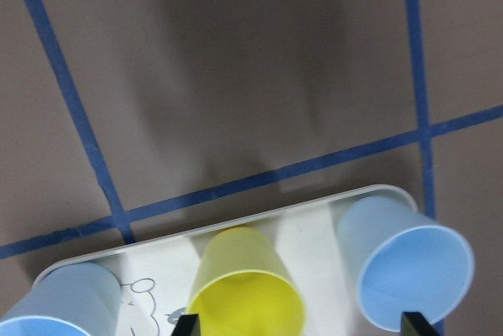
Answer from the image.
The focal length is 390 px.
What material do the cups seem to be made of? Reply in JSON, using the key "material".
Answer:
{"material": "plastic"}
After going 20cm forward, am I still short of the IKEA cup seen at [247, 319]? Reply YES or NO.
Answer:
NO
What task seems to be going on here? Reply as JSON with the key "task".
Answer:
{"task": "handling or arranging cups on a tray"}
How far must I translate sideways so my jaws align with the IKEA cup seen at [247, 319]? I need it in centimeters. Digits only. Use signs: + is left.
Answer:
+2.9
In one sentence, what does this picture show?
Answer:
Two light blue cups and a yellow cup sit on or over a white tray with a line drawing on it, on a dark surface crossed by blue lines.
